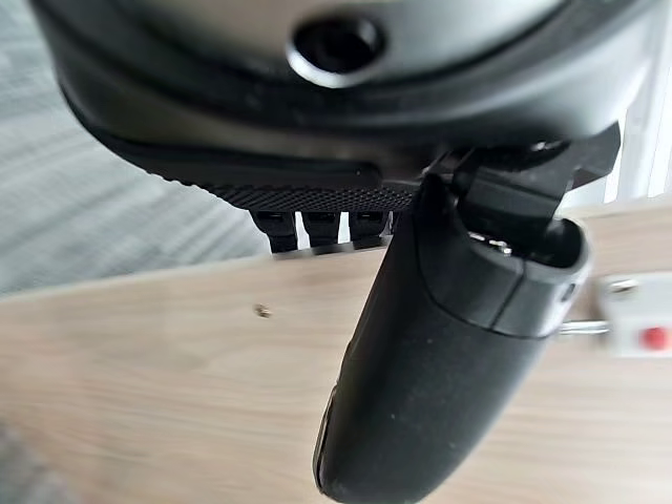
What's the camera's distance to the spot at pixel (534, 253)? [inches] Estimated at 2.3 in.
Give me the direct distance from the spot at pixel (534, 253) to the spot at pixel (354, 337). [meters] It's about 0.040 m.
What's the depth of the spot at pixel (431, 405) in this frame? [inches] Somewhere near 2.5 in.
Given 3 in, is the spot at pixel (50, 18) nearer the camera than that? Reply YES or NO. YES
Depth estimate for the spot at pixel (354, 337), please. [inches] The spot at pixel (354, 337) sits about 2.8 in away.
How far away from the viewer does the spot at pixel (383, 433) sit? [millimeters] Roughly 68 mm from the viewpoint.
